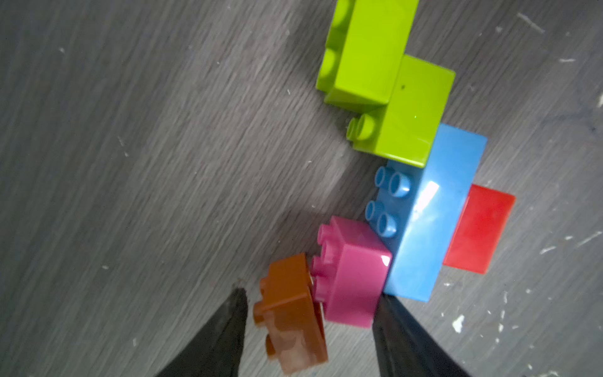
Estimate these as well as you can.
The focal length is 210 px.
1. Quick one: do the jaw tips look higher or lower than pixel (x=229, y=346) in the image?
Higher
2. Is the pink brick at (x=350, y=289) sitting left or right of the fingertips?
Right
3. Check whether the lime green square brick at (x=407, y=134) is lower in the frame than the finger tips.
No
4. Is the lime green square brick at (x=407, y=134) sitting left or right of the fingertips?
Right
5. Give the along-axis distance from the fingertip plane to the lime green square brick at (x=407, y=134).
7 millimeters
